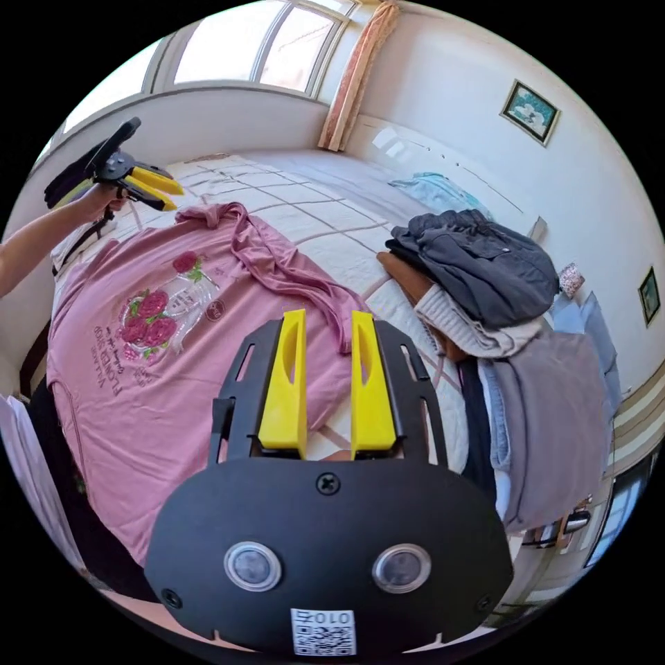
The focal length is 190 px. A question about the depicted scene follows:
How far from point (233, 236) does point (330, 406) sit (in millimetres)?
363

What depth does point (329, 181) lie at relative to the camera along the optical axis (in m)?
0.735

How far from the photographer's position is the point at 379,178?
1.109m

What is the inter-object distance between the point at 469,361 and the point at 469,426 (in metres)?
0.116

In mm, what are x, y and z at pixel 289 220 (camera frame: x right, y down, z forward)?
(-112, -305, 437)

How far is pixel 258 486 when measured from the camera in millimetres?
43

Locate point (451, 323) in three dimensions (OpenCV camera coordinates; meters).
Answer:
(0.197, -0.027, 0.290)

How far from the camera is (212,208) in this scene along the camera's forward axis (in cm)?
33.4

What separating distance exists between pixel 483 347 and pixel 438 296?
119 mm

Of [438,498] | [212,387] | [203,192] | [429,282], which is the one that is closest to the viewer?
[438,498]

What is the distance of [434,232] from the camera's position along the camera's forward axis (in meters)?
0.296

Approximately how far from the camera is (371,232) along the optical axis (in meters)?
0.525

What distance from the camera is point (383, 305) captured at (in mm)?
357

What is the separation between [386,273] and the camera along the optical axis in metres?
0.422

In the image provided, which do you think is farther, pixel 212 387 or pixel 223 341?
pixel 223 341

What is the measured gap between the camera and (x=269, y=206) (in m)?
0.460

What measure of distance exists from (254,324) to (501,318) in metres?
0.360

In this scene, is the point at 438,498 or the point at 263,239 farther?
the point at 263,239

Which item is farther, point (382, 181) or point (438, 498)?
point (382, 181)

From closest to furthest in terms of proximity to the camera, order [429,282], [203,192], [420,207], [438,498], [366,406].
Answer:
[438,498] < [366,406] < [429,282] < [203,192] < [420,207]

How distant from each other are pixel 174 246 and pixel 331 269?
33.4 centimetres

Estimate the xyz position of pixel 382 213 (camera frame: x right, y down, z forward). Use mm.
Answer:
(194, -493, 656)

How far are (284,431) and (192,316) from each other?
254 millimetres
